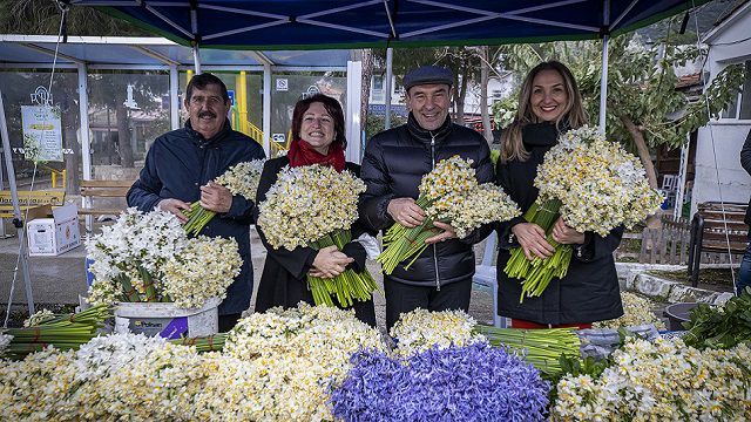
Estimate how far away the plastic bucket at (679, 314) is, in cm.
373.2
